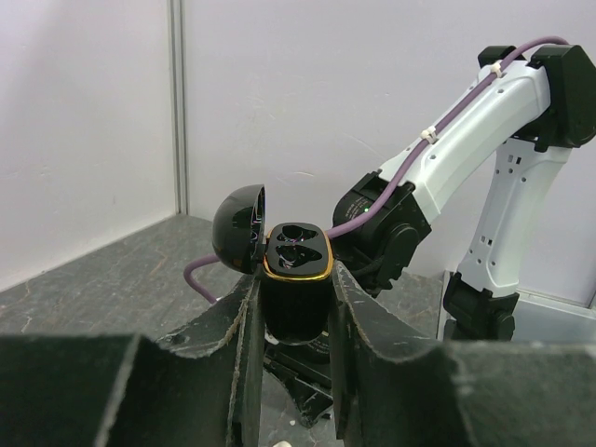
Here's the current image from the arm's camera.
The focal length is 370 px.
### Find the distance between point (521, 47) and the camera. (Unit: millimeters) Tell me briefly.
The depth is 360 mm.

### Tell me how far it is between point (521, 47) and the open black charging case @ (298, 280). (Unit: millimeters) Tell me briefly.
I get 382 mm.

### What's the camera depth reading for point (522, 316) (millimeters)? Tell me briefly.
697 mm.

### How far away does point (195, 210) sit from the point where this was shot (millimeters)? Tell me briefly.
Its depth is about 1047 mm.

